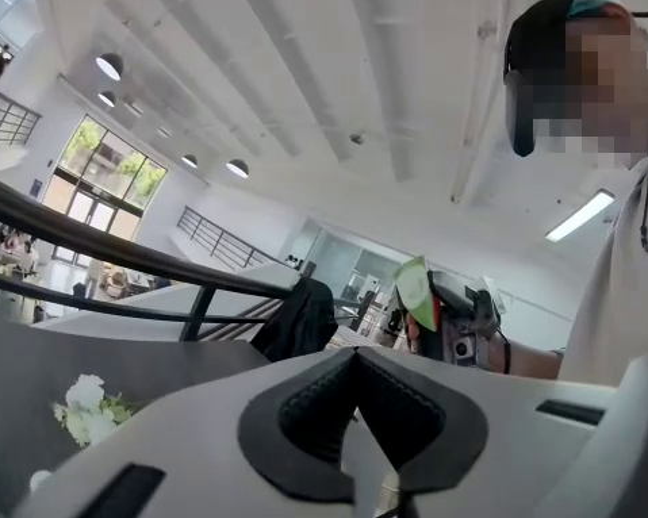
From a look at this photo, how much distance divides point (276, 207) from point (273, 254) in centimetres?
90.0

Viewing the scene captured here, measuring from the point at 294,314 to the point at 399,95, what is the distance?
2102 mm

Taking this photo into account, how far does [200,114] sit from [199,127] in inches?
17.82

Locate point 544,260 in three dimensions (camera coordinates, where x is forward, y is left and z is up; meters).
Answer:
(2.016, -3.207, -0.069)

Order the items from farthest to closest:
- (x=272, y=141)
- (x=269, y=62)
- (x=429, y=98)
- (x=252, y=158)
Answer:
(x=252, y=158) > (x=272, y=141) > (x=269, y=62) > (x=429, y=98)

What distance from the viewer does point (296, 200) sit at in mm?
3570

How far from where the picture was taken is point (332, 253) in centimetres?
363.4

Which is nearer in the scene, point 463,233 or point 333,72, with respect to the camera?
point 333,72

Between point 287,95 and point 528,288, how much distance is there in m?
4.22

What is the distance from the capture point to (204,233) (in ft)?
13.91

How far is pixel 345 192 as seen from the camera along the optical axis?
3297 millimetres

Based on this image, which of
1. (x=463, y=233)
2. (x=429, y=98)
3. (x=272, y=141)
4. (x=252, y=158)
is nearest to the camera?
(x=429, y=98)

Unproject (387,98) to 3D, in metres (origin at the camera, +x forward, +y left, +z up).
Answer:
(1.594, -0.572, 1.564)

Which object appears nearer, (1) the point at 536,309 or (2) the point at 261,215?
(1) the point at 536,309

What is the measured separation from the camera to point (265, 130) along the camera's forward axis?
9.787ft

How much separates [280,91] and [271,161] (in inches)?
73.44

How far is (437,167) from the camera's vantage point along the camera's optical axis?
7.009 ft

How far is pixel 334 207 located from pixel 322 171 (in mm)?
797

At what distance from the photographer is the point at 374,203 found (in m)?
3.09

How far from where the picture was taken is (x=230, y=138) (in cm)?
350.1

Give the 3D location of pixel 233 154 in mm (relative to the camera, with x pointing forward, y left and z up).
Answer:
(4128, 2053, 2258)

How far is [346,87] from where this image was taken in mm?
1770

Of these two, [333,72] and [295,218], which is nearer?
[333,72]
